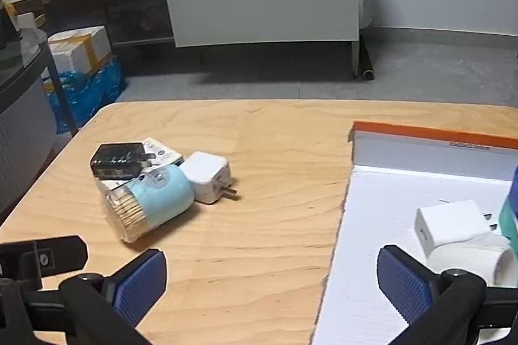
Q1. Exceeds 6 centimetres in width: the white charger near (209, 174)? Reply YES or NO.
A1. NO

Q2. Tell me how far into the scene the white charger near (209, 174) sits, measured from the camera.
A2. It's about 33.9 centimetres away.

